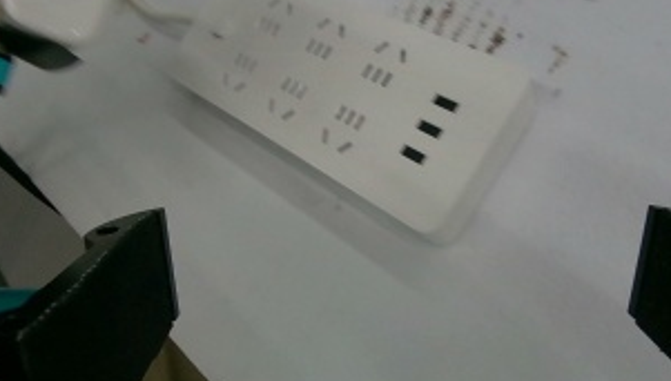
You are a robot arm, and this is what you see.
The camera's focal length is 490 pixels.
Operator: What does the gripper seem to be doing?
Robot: It seems to be approaching a white power strip with its jaws open.
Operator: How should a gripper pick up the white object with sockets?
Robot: Grip it by its long side edges and watch out for any attached cord.
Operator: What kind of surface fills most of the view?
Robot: It is a flat white surface with some dark reddish-brown marks on it.
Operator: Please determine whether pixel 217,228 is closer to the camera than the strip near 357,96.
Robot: no
